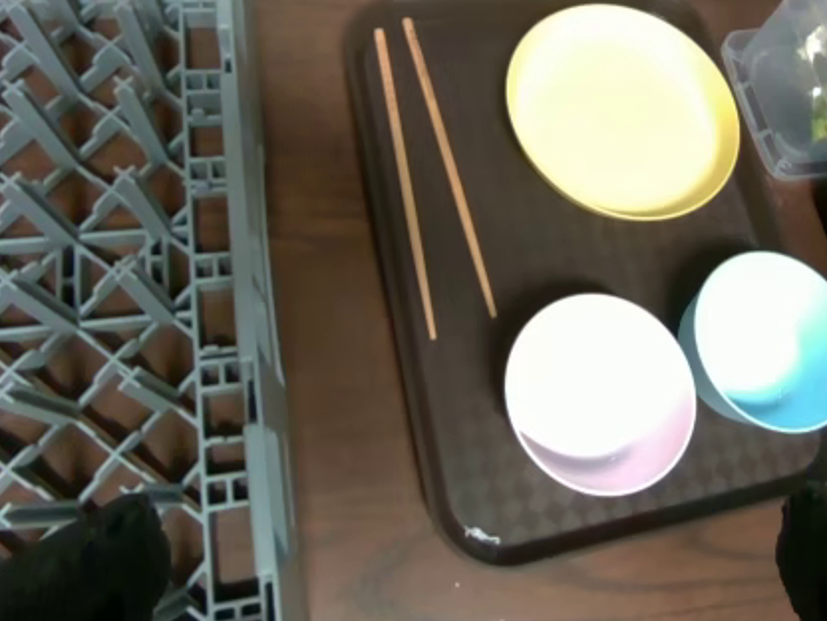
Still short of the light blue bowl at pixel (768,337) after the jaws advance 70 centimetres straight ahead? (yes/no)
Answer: no
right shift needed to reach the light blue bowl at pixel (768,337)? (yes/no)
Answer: yes
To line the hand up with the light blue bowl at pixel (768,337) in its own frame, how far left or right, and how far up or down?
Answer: right 21.7 centimetres; down 15.5 centimetres
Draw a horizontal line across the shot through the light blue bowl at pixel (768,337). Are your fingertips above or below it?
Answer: below
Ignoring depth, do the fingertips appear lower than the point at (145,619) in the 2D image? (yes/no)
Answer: no
